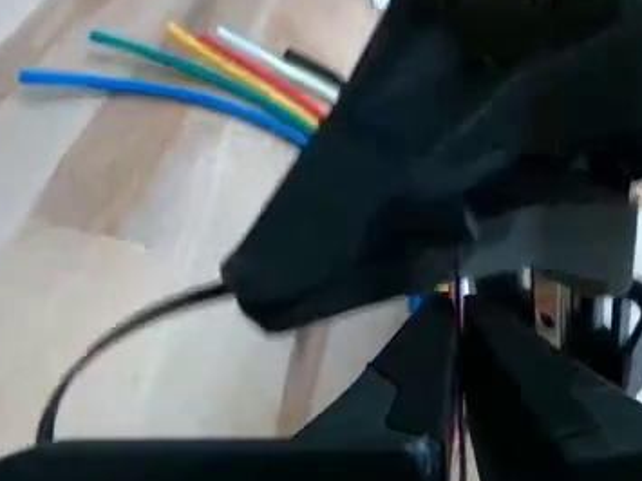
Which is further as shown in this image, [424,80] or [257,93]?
[257,93]

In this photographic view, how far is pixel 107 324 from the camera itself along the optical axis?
7.10 inches

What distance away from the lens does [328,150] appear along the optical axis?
0.11 metres

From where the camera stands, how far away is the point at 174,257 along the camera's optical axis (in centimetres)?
20.0

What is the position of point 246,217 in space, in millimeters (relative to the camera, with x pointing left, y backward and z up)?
(26, -219, 8)

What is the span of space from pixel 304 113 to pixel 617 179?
0.17m

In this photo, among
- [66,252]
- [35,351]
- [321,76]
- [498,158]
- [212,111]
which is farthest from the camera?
[321,76]

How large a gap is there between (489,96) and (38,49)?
0.701 feet

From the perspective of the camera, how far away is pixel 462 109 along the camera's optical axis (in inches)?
3.90

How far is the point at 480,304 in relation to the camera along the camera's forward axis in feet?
0.32

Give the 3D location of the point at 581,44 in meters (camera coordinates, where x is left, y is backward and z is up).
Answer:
(-0.044, -0.092, 0.033)

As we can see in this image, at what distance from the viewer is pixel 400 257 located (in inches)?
4.06

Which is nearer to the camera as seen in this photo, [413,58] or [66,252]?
[413,58]

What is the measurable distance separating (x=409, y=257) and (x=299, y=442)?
0.07 meters

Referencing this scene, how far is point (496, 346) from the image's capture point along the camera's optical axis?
0.260 ft

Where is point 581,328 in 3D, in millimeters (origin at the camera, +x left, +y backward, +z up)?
(-77, -166, -26)

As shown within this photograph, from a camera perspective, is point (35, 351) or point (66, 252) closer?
point (35, 351)

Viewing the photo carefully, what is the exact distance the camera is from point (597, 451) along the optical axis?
0.05 meters

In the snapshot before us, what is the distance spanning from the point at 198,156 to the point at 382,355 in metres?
0.17

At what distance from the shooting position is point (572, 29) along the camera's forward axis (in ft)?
0.31

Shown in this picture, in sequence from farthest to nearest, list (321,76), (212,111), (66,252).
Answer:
(321,76)
(212,111)
(66,252)

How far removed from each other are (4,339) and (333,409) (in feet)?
0.45

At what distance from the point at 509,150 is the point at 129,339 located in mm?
125
